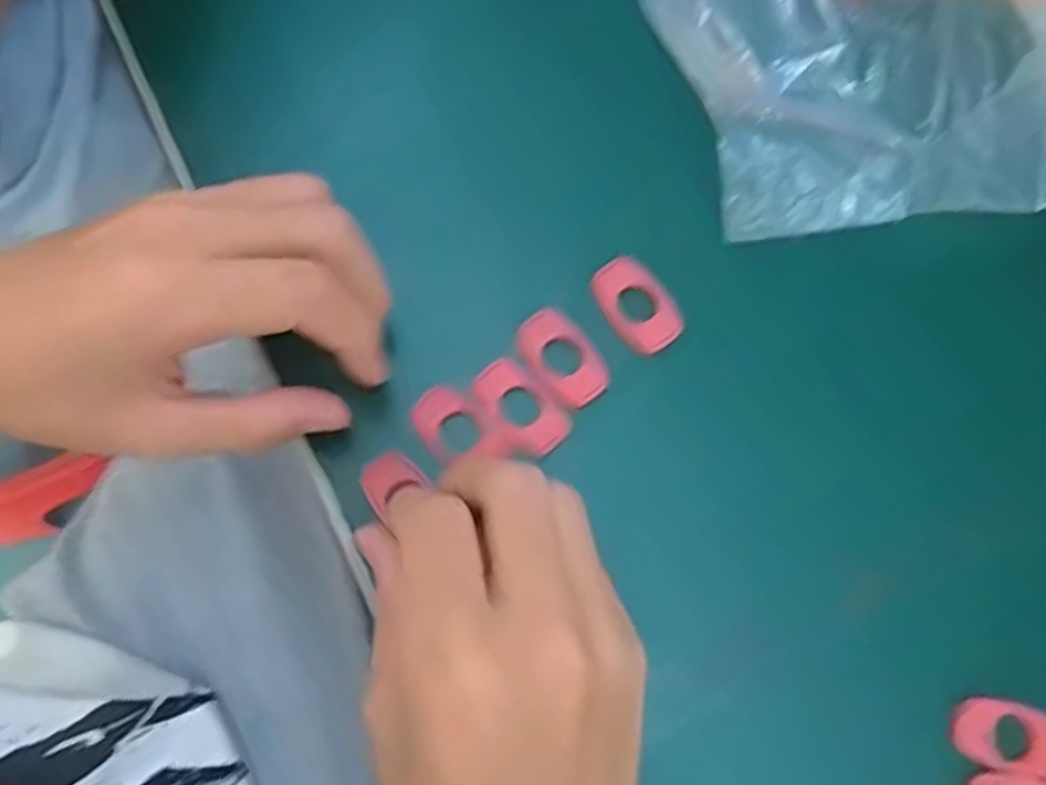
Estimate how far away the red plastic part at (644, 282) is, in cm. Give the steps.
Edges: (605, 264), (666, 346)
True size ≈ 3.3 cm
Size in pixels = sqrt((666 - 605)^2 + (346 - 264)^2) = 102 px
Focal length ≈ 850 px
Distance = focal length * true size / size in pixels = 850 * 3.3 / 102 = 27.5 cm
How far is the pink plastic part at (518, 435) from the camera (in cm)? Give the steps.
Edges: (483, 369), (555, 448)
True size ≈ 3.3 cm
Size in pixels = sqrt((555 - 483)^2 + (448 - 369)^2) = 107 px
Distance = focal length * true size / size in pixels = 850 * 3.3 / 107 = 26.2 cm
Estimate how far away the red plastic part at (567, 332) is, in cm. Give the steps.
Edges: (529, 317), (595, 399)
True size ≈ 3.3 cm
Size in pixels = sqrt((595 - 529)^2 + (399 - 317)^2) = 105 px
Distance = focal length * true size / size in pixels = 850 * 3.3 / 105 = 26.7 cm
